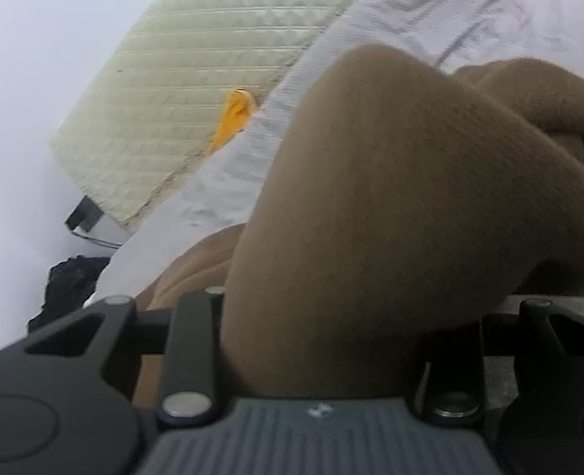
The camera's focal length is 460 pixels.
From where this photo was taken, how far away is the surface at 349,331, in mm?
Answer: Roughly 75 mm from the viewpoint.
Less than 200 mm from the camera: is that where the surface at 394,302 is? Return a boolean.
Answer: True
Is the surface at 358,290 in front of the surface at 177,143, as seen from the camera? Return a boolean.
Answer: True
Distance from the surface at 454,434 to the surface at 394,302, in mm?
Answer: About 24 mm apart.
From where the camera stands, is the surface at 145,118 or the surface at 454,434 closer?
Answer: I'd say the surface at 454,434.
